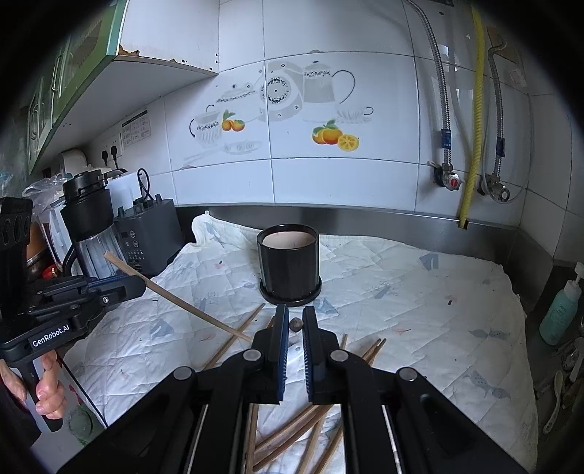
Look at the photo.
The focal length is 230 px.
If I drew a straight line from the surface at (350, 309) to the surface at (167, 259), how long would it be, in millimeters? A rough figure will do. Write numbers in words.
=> Four hundred forty-four millimetres.
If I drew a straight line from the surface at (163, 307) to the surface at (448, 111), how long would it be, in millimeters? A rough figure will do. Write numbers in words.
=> Six hundred fifty-eight millimetres.
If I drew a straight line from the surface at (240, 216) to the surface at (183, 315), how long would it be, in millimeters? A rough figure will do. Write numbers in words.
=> Two hundred eighty-two millimetres.
